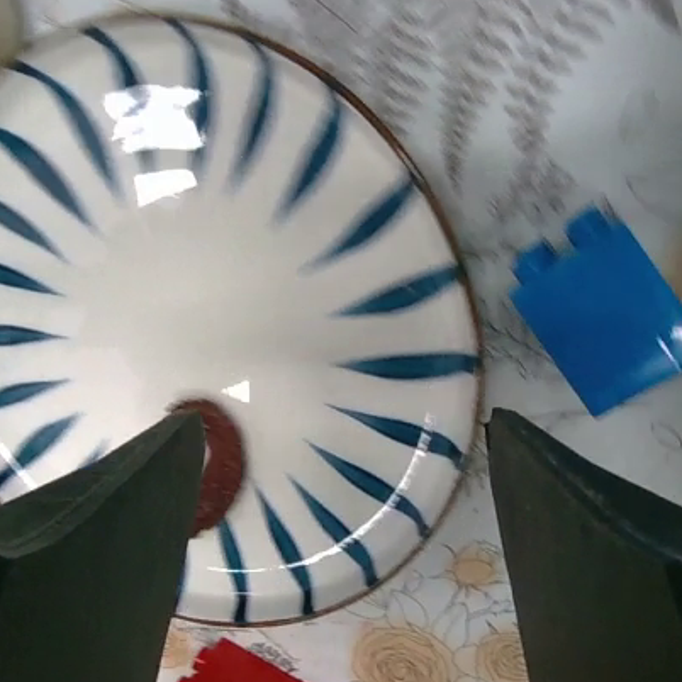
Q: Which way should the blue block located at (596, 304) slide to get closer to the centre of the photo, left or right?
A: left
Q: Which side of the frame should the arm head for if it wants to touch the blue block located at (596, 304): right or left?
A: right
